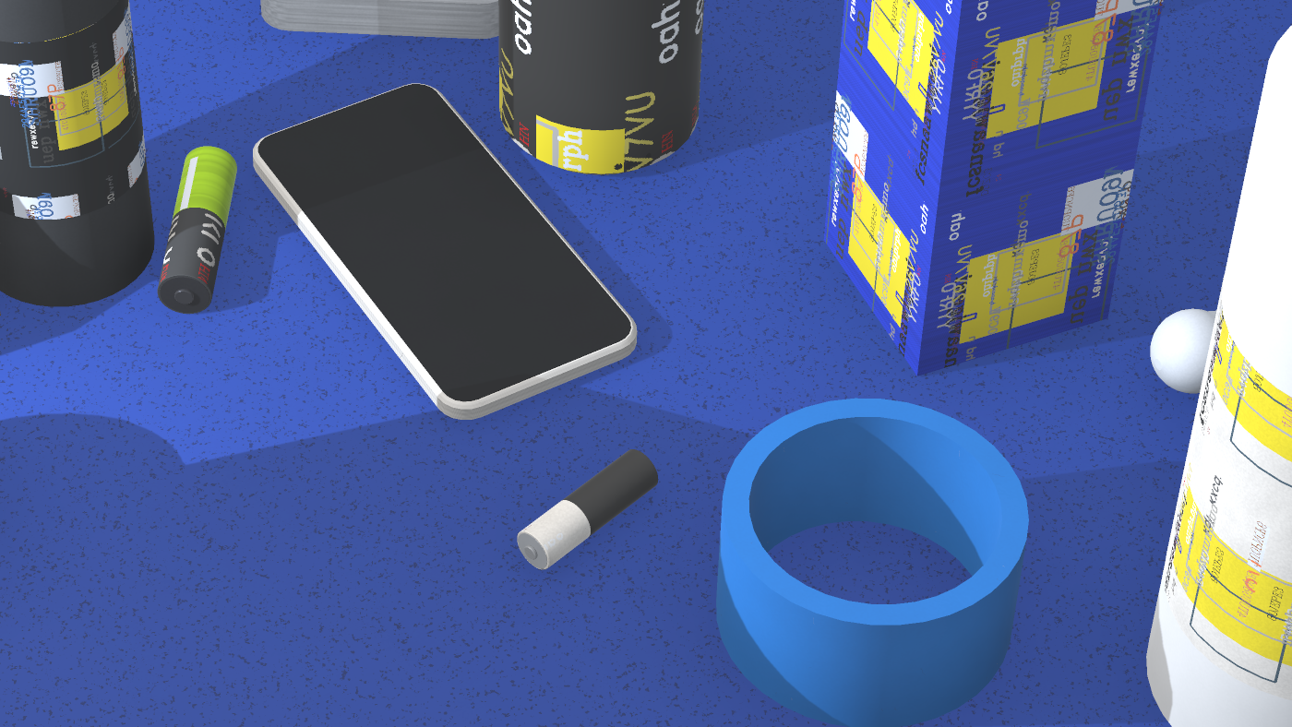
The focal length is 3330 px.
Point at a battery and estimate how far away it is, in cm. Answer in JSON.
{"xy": [197, 230], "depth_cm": 111.8}
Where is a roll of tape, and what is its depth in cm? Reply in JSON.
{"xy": [878, 484], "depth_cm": 104.5}
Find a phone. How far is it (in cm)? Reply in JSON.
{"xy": [444, 251], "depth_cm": 112.8}
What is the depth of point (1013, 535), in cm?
99.0
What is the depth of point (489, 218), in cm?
114.1
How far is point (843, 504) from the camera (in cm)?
105.1
